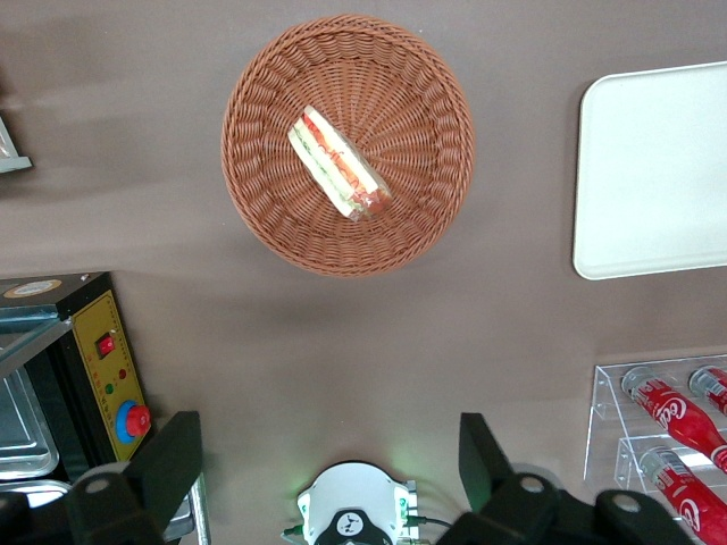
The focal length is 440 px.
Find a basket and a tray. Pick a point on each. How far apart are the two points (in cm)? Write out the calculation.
Basket: at (260, 216), depth ~ 54.0 cm
Tray: at (653, 172), depth ~ 57.4 cm
Gap in the image plane ~ 51.0 cm
Depth gap = 57.4 - 54.0 = 3.4 cm
Total distance = sqrt(gap in the image plane**2 + depth gap**2) = sqrt(51.0**2 + 3.4**2) = 51.1 cm
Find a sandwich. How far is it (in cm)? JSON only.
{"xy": [340, 165], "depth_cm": 46.7}
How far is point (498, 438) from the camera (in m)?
0.721
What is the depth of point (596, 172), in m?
0.572
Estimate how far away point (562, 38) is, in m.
0.519
